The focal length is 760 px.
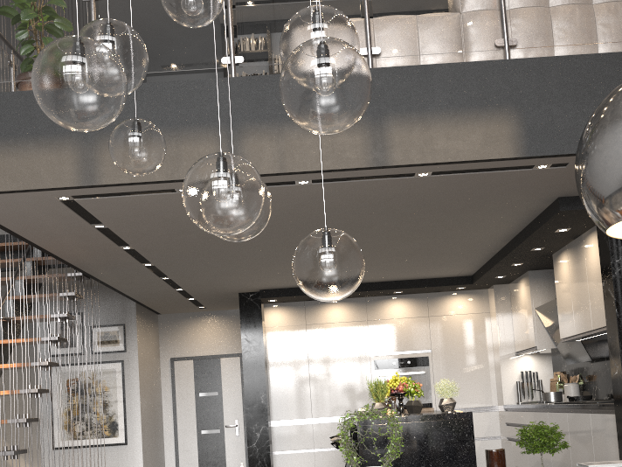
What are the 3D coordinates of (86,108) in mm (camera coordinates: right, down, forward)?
(-557, -304, 1979)

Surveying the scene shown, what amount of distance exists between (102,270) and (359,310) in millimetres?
3278

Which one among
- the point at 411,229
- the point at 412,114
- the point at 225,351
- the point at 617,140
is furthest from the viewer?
the point at 225,351

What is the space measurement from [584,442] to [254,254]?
3.19 meters

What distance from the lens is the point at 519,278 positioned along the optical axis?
27.6 feet

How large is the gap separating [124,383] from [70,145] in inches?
190

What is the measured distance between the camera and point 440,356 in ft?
29.5

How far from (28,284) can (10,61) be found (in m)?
2.98

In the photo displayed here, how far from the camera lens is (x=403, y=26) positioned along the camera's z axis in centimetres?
486

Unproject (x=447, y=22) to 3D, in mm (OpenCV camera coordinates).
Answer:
(834, -1267, 4859)

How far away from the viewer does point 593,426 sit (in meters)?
5.67

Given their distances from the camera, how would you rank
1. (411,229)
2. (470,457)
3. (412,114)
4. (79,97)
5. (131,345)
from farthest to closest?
1. (131,345)
2. (411,229)
3. (470,457)
4. (412,114)
5. (79,97)

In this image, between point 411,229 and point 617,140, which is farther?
point 411,229

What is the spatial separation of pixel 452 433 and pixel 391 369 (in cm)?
322

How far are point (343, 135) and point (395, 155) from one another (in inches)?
12.8

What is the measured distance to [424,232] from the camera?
6376 mm

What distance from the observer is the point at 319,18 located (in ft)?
7.45

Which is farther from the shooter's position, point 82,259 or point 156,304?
point 156,304

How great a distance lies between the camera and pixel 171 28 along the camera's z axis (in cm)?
489

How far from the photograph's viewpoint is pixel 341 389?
29.3 ft

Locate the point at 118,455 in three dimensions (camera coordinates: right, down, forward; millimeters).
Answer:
(-2247, 2570, 8689)

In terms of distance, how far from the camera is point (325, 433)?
8815mm

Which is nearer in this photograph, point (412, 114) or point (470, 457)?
point (412, 114)
